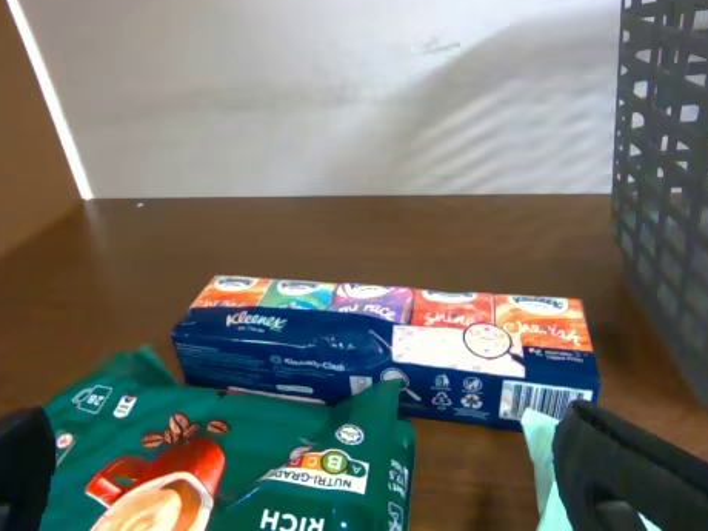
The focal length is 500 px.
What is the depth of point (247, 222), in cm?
61.4
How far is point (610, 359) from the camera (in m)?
0.340
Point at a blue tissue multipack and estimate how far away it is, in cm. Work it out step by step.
Position in the image: (485, 353)
Edges: (172, 338), (596, 367)
Apparent size = sqrt((596 - 172)**2 + (367 - 338)**2) = 425 px
Actual size ~ 26.6 cm
Depth = focal length * actual size / apparent size = 500 * 26.6 / 425 = 31.3 cm
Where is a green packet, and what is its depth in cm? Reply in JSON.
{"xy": [183, 459], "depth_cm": 22.9}
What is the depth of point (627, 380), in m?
0.322
